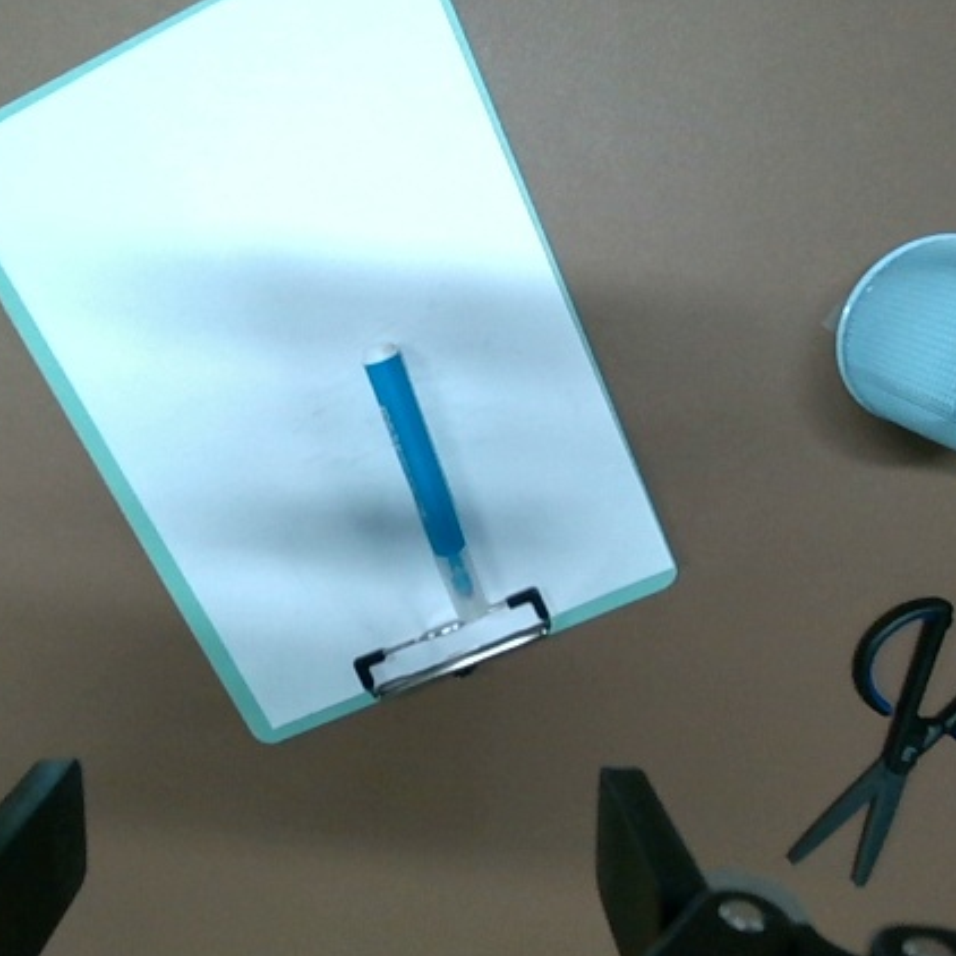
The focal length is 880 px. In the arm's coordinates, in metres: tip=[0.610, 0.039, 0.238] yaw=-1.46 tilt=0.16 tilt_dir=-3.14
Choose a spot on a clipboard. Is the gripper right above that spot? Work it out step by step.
Clipboard: pixel (272, 189)
Where the gripper would land: (385, 460)
Offset right in the image ≈ -0.043 m
Offset up in the image ≈ 0.118 m
Image right, in the arm's axes = (cos(yaw), sin(yaw)) = (cos(-1.46), sin(-1.46)) = (0.111, -0.994)
Image up, in the arm's axes = (-sin(yaw), cos(yaw)) = (0.994, 0.111)
Move = offset right × image right + offset up × image up = -0.043 × (0.111, -0.994) + 0.118 × (0.994, 0.111) = (0.113, 0.056) m
Target = tip + move = (0.610, 0.039) + (0.113, 0.056) = (0.723, 0.095) m
Distance to move = √(0.113² + 0.056²) = 0.126 m
Lined up (within 0.02 m)? 0.126 ≥ 0.02, so no
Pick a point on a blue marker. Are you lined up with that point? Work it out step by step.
Blue marker: pixel (388, 377)
Where the gripper would land: (385, 460)
Offset right in the image ≈ 0.004 m
Offset up in the image ≈ 0.041 m
Image right, in the arm's axes = (cos(yaw), sin(yaw)) = (cos(-1.46), sin(-1.46)) = (0.111, -0.994)
Image up, in the arm's axes = (-sin(yaw), cos(yaw)) = (0.994, 0.111)
Move = offset right × image right + offset up × image up = 0.004 × (0.111, -0.994) + 0.041 × (0.994, 0.111) = (0.041, 0.001) m
Target = tip + move = (0.610, 0.039) + (0.041, 0.001) = (0.651, 0.040) m
Distance to move = √(0.041² + 0.001²) = 0.041 m
Lined up (within 0.02 m)? 0.041 ≥ 0.02, so no
